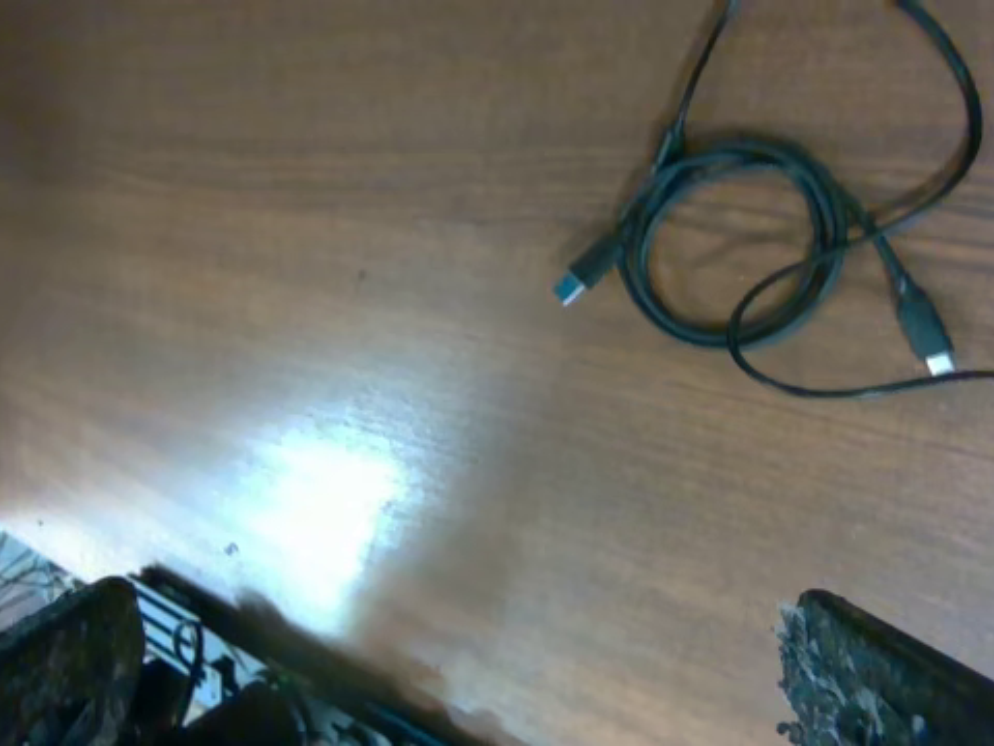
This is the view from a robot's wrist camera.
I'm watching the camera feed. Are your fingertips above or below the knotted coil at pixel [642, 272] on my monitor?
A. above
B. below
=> B
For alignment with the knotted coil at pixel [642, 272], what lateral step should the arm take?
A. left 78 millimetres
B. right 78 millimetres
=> B
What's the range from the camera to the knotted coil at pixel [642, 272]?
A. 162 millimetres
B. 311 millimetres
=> B
